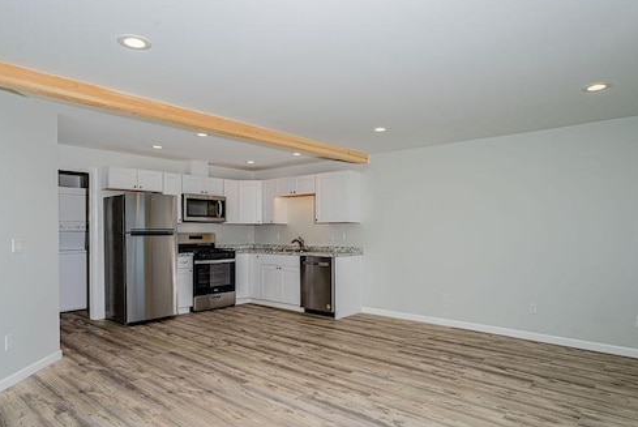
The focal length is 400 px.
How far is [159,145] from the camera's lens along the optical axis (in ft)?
17.8

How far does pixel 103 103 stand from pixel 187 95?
0.67 meters

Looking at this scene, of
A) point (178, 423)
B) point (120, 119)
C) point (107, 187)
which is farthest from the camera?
point (107, 187)

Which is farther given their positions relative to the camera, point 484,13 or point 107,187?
point 107,187

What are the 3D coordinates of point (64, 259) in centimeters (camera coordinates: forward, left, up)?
(607, 406, -73)

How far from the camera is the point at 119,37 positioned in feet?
7.67

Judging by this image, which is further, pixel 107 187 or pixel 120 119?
pixel 107 187

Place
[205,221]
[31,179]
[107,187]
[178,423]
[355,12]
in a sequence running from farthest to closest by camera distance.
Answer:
[205,221] > [107,187] > [31,179] > [178,423] > [355,12]

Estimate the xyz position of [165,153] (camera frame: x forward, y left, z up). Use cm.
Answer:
(603, 237, 92)

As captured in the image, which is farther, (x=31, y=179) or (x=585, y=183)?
(x=585, y=183)

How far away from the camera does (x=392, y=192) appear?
6133 mm

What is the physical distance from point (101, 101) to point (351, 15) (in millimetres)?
2169

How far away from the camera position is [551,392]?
3.35 meters

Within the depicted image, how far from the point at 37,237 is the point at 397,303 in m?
4.65

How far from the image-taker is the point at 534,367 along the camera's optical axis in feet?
13.0

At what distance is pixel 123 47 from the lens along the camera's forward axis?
247 centimetres

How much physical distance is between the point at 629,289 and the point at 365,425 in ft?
11.3

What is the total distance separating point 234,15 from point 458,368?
11.5ft

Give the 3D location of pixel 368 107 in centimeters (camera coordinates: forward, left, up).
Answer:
(385, -45, 98)

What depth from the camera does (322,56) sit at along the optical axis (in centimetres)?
270

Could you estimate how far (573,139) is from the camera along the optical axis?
15.6ft

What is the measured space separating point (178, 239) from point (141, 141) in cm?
177

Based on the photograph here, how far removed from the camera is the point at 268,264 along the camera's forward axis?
6754mm
